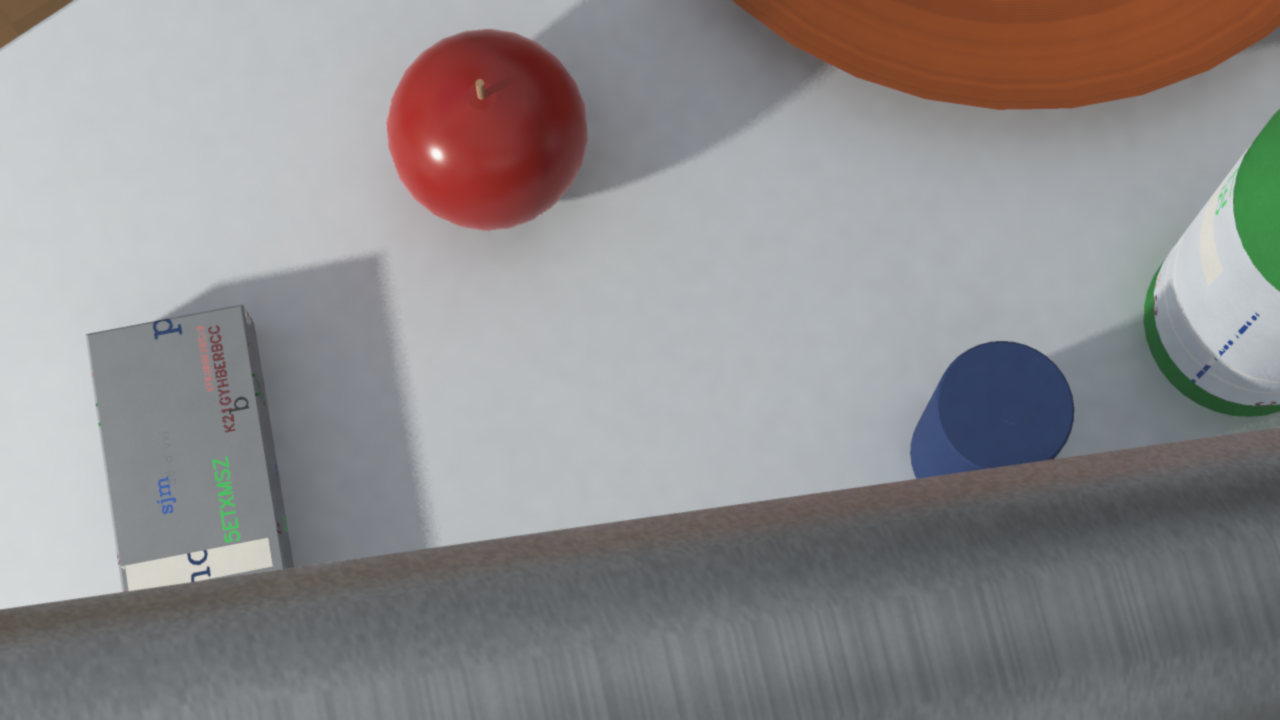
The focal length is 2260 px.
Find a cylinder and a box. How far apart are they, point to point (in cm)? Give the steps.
Cylinder: at (993, 412), depth ~ 65.4 cm
Box: at (188, 449), depth ~ 69.1 cm
Gap in the image plane ~ 24.0 cm
Depth gap = 69.1 - 65.4 = 3.7 cm
Distance = sqrt(gap in the image plane**2 + depth gap**2) = sqrt(24.0**2 + 3.7**2) = 24.3 cm
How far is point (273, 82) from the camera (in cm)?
74.7
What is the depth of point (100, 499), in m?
0.710
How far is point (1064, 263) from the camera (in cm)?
73.1
